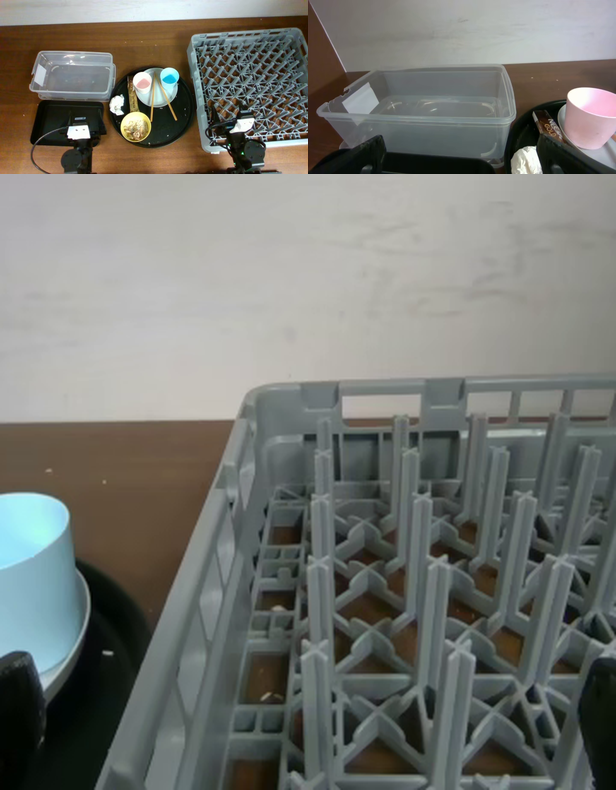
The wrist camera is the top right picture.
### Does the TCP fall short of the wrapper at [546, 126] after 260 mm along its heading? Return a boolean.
false

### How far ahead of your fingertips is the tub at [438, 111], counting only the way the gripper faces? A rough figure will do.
248 mm

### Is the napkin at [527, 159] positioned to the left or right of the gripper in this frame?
right

